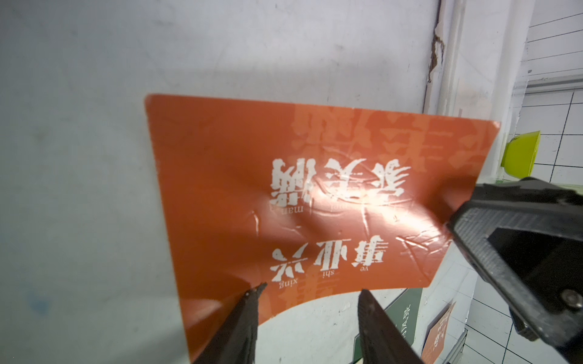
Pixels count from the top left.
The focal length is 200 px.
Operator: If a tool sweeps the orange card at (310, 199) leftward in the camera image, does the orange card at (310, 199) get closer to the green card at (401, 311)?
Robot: No.
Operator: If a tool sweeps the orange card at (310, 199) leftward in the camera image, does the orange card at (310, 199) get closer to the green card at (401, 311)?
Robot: No.
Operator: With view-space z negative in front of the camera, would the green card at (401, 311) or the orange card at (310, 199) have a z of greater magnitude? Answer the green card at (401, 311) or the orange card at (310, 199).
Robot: The green card.
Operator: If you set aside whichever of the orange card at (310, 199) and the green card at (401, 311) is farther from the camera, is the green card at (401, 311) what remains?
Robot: No.
